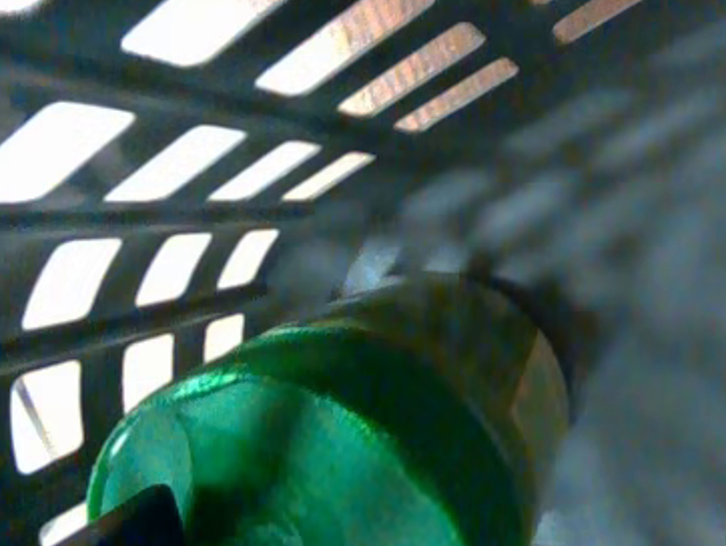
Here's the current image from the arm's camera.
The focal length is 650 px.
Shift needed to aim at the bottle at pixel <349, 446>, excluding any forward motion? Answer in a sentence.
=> Go 1.3 centimeters to the left and 1.8 centimeters up.
